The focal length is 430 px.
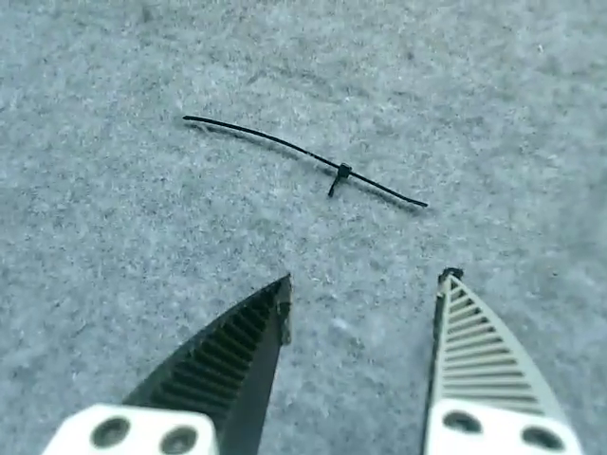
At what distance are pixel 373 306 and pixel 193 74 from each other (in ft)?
0.43

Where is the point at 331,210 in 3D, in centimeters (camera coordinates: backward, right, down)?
(-17.0, 1.1, -0.6)

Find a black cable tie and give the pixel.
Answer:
[303, 152]

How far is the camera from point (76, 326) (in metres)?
0.18

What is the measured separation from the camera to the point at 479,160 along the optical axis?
0.17 metres

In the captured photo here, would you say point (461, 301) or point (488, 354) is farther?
point (461, 301)

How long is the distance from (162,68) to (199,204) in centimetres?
7.1

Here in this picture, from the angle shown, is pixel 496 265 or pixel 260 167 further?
pixel 260 167

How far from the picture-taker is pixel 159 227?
181mm

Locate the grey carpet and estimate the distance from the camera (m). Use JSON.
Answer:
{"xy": [143, 219], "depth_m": 0.183}

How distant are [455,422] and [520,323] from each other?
0.09 metres

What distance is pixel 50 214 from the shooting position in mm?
192

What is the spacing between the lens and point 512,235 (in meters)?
0.16

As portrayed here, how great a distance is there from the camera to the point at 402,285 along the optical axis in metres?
0.16

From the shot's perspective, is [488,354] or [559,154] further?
[559,154]

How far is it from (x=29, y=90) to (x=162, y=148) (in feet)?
0.27

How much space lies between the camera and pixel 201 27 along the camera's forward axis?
8.00 inches

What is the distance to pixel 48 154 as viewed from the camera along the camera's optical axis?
200 mm

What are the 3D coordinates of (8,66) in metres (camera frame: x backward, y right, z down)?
(-0.218, -0.151, -0.082)
